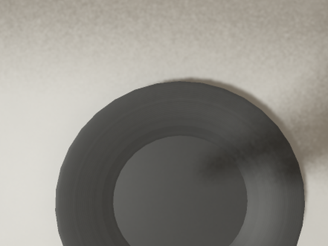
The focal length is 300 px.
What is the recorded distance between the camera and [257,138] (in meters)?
0.226

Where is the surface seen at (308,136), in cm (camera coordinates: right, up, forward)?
(11.7, -1.1, 23.8)

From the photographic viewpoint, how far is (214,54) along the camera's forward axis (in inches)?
9.35

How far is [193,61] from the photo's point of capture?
238mm

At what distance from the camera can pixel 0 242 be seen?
0.808 ft

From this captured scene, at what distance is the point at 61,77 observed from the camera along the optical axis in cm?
24.1

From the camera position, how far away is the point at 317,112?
23.7cm

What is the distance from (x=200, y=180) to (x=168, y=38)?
114 mm

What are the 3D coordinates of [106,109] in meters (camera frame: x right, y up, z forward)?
(-0.042, 0.009, 0.224)

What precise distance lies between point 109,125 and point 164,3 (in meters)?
0.101

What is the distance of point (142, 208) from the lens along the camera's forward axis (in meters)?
0.239

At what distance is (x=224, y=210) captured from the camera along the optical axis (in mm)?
237

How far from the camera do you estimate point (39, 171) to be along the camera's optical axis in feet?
0.799

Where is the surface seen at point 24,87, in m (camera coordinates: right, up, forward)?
(-0.108, 0.027, 0.242)
